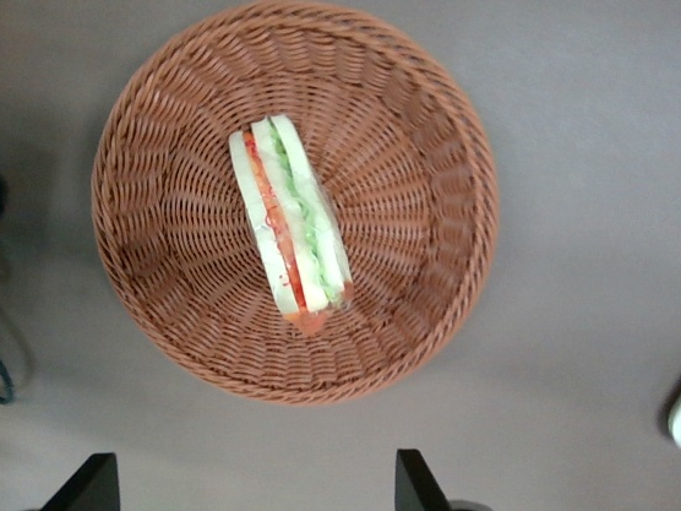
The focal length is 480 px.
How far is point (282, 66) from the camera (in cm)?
33.8
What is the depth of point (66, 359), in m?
0.458
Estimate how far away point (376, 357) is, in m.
0.397
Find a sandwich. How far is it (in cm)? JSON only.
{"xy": [289, 224], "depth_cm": 30.1}
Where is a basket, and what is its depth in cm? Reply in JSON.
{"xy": [157, 147], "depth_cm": 35.6}
